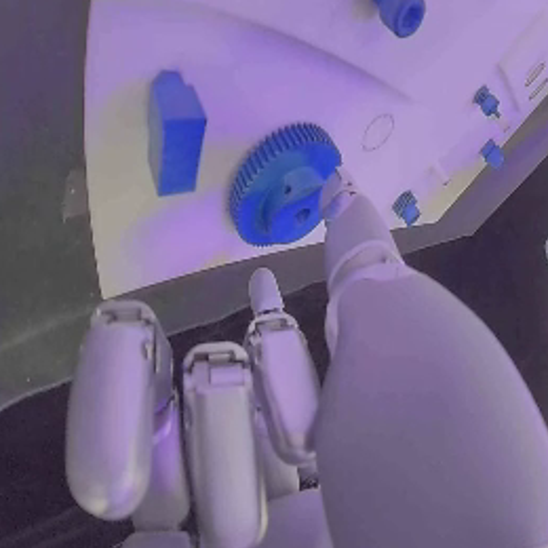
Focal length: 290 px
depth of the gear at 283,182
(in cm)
12
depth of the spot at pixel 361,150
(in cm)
16
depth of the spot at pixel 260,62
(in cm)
9
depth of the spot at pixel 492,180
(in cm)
36
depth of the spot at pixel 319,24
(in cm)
8
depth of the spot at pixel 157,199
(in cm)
12
